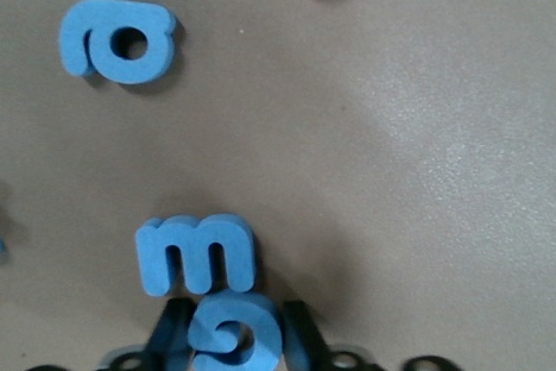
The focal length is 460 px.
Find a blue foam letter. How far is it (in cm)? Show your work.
Location: (225, 365)
Endpoints: (188, 338), (282, 338)
Size in pixels = 282 - 188 = 94 px
Real size: about 3.0 cm
Depth = focal length * real size / size in pixels = 460 * 3.0 / 94 = 14.7 cm
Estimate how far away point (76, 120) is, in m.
0.146
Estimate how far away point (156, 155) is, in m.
0.147
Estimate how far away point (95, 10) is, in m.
0.132
